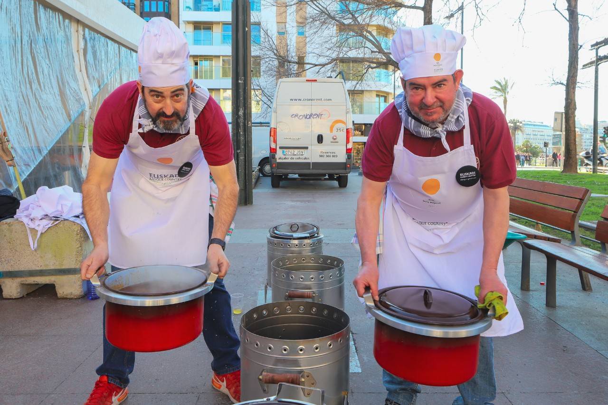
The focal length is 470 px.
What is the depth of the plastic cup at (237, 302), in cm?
409.4
